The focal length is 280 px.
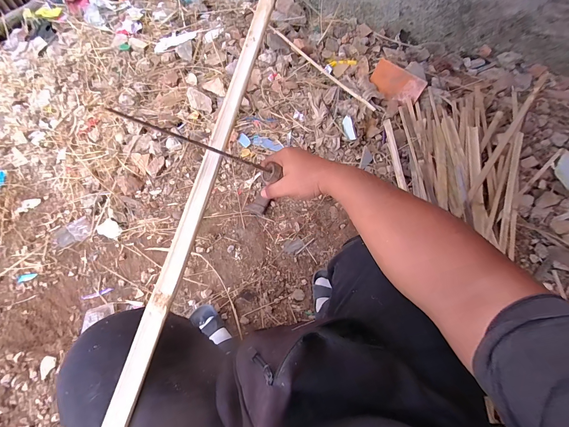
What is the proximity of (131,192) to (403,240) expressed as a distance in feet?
2.829

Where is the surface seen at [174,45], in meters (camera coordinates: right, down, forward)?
(-0.454, -0.691, 1.159)

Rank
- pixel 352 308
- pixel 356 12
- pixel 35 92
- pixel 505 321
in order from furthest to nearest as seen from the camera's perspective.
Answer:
pixel 356 12, pixel 35 92, pixel 352 308, pixel 505 321

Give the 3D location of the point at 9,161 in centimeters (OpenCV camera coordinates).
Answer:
(-95.1, -18.0, 97.3)

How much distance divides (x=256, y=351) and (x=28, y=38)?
5.357 feet

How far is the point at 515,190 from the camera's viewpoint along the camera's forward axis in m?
0.835

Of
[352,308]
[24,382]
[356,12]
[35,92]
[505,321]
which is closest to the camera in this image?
[505,321]

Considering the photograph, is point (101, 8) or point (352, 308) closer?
point (352, 308)

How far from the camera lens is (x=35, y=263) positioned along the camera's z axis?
0.826 m

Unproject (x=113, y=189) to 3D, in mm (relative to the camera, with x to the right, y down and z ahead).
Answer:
(-554, -76, 908)

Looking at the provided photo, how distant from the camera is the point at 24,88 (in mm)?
1067

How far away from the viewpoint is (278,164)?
0.424 m

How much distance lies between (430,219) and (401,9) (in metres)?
1.245

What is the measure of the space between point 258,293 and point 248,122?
24.26 inches

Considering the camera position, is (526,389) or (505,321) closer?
(526,389)

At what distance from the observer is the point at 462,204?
791 millimetres

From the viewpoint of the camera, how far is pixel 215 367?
1.234ft

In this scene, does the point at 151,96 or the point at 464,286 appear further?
the point at 151,96

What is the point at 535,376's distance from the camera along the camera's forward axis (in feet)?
0.699

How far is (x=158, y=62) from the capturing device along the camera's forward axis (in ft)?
3.734

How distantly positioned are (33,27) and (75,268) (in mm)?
1134

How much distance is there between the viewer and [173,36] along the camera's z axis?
121.0 centimetres

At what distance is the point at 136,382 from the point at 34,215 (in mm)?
881
